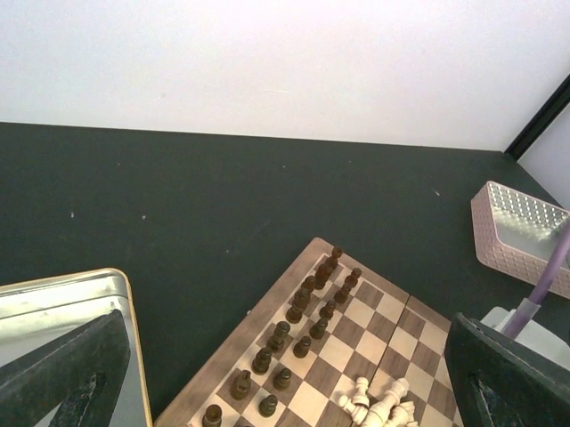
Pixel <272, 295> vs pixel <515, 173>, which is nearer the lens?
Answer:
pixel <272, 295>
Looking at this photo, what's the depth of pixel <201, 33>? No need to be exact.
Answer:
523 mm
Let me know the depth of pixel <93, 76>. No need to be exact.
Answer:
533 mm
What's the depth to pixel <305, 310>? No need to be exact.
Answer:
397 mm
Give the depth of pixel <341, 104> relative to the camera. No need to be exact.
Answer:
677 mm
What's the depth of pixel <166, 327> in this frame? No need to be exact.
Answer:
372 mm
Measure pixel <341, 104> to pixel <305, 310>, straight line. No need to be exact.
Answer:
437 mm
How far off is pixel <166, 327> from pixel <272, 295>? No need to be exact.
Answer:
120 mm
